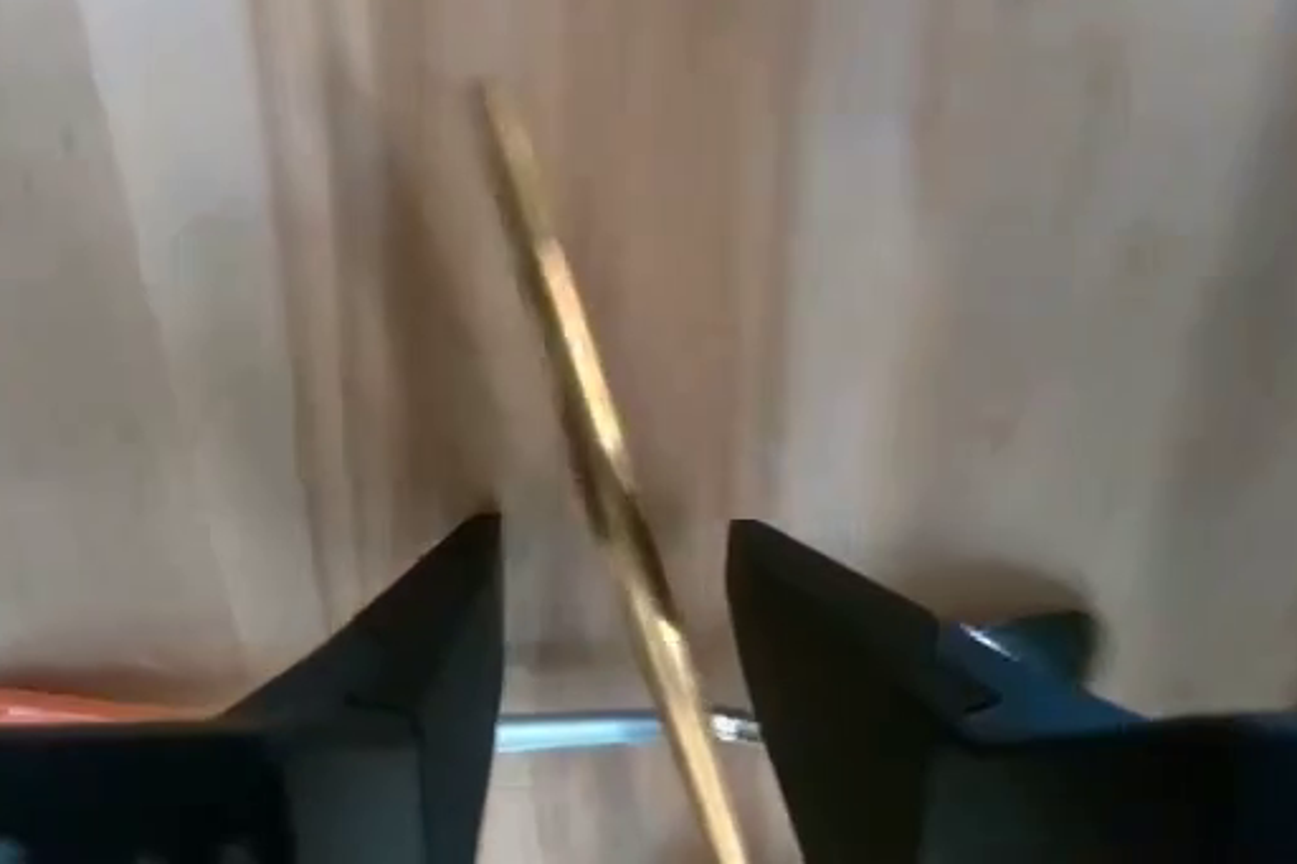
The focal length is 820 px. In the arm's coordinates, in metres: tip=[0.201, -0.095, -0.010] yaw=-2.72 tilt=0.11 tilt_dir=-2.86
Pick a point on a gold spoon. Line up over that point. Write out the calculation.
Gold spoon: pixel (558, 307)
Going straight down, the gripper lands at: (638, 542)
Offset right in the picture ≈ -0.011 m
Offset up in the picture ≈ 0.032 m
Picture right, in the arm's axes = (cos(yaw), sin(yaw)) = (cos(-2.72), sin(-2.72)) = (-0.912, -0.409)
Picture up, in the arm's axes = (-sin(yaw), cos(yaw)) = (0.409, -0.912)
Move = offset right × picture right + offset up × picture up = -0.011 × (-0.912, -0.409) + 0.032 × (0.409, -0.912) = (0.023, -0.025) m
New position = tip + move = (0.201, -0.095) + (0.023, -0.025) = (0.224, -0.120) m
Length of the move = √(0.023² + (-0.025)²) = 0.034 m
Already lined up (within 0.02 m)? 0.034 ≥ 0.02, so no
